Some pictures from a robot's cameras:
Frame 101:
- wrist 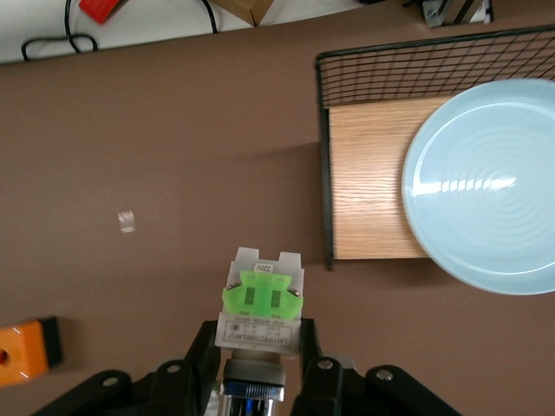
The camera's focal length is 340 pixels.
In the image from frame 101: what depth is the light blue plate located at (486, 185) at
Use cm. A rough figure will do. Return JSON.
{"estimate_cm": 30}
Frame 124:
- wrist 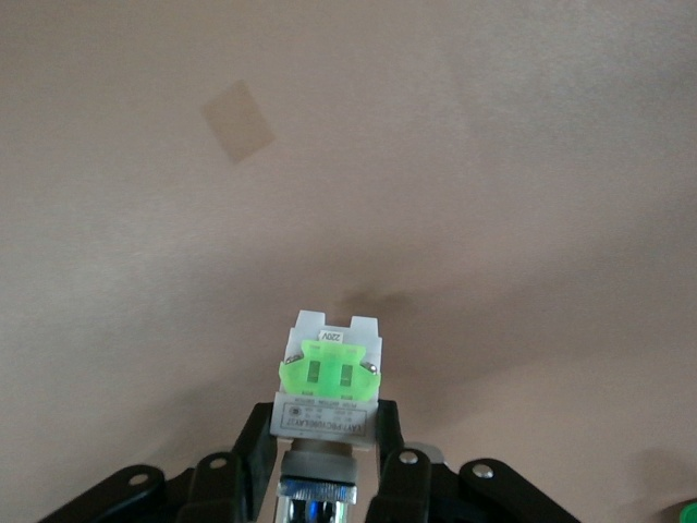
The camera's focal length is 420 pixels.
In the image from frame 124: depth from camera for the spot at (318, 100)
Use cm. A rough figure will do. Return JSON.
{"estimate_cm": 18}
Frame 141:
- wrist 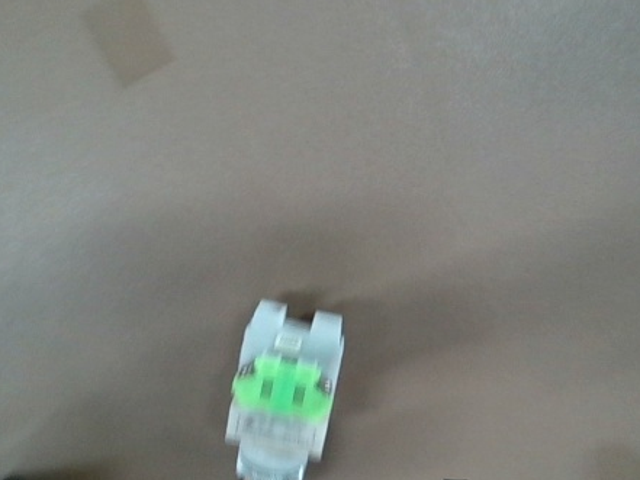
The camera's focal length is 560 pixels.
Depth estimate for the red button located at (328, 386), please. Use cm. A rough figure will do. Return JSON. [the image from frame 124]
{"estimate_cm": 16}
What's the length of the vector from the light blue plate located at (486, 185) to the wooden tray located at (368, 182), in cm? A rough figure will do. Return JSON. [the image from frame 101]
{"estimate_cm": 10}
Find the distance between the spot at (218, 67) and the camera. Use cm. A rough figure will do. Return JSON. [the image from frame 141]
{"estimate_cm": 21}
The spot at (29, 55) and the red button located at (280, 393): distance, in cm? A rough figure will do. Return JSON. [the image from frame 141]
{"estimate_cm": 15}
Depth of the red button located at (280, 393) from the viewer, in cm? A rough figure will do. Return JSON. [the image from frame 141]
{"estimate_cm": 20}
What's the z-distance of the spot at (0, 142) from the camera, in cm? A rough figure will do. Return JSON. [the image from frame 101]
{"estimate_cm": 57}
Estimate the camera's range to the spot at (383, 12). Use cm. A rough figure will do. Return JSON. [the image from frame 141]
{"estimate_cm": 20}
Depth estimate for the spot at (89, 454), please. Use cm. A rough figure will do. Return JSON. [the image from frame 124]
{"estimate_cm": 23}
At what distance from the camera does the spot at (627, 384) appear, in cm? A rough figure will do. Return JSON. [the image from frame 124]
{"estimate_cm": 19}
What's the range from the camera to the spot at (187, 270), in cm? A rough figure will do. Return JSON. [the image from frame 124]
{"estimate_cm": 20}
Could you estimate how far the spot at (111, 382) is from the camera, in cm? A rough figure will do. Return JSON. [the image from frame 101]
{"estimate_cm": 11}
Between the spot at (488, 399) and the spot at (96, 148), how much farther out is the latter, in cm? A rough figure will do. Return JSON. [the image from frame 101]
{"estimate_cm": 10}
